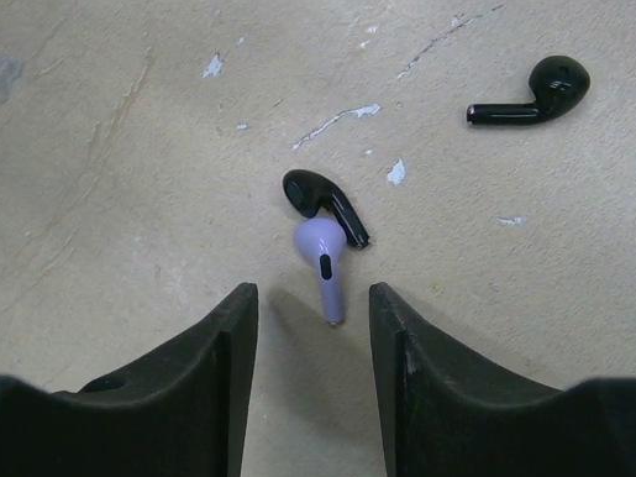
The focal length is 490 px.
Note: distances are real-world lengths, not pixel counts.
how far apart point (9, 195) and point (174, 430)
Approximately 161 mm.
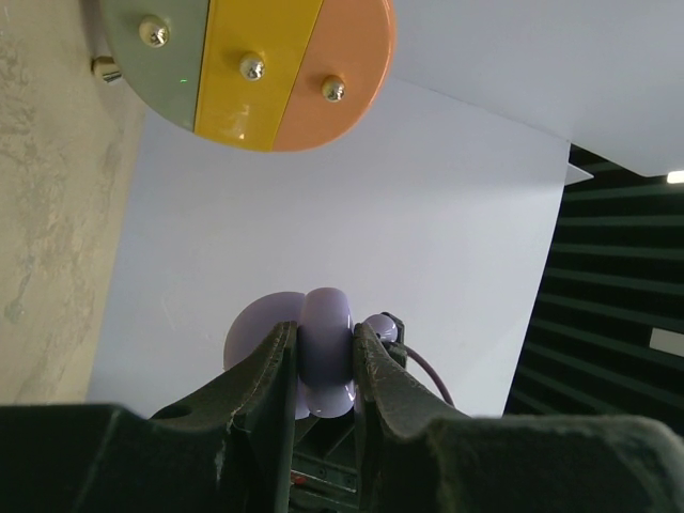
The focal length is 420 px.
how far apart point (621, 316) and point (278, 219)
Approximately 1958 mm.
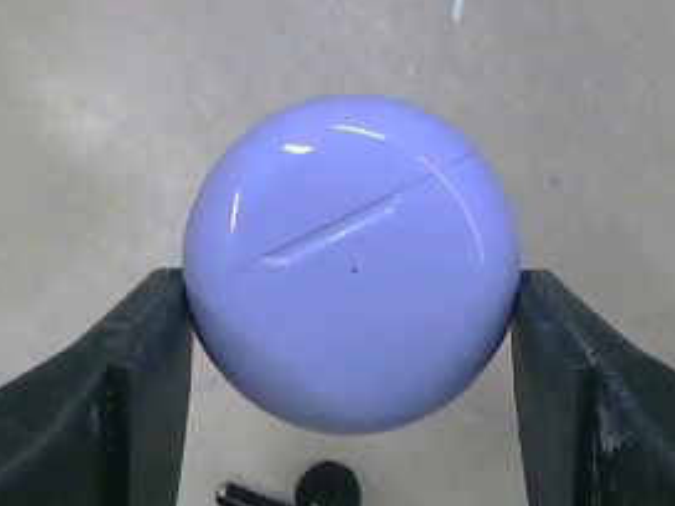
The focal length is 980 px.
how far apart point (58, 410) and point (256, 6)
Approximately 180 mm.
